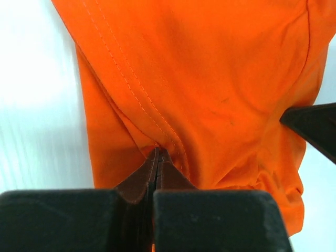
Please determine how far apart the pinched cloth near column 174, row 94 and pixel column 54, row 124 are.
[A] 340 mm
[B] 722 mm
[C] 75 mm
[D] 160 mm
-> C
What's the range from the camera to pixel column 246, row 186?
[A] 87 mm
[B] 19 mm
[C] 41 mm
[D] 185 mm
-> D
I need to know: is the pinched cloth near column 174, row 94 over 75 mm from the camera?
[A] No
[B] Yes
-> B
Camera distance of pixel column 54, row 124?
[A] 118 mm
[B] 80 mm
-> A
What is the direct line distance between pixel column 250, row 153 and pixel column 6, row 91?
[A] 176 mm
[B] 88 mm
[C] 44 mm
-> A
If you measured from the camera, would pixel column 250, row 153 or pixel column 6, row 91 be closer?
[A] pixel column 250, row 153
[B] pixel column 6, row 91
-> B
